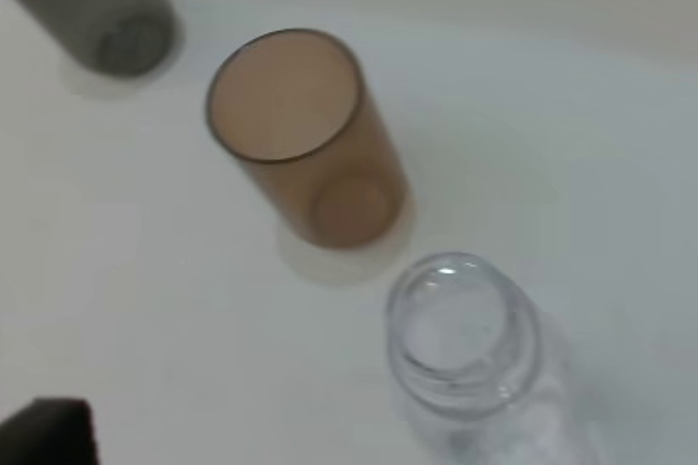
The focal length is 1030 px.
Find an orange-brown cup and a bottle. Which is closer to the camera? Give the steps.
Orange-brown cup: pixel (289, 109), depth ≈ 44.8 cm
Bottle: pixel (479, 362), depth ≈ 31.3 cm
Comparison: 31.3 < 44.8
Answer: bottle
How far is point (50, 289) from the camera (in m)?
0.51
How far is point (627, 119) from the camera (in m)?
0.52
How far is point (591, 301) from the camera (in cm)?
46.8
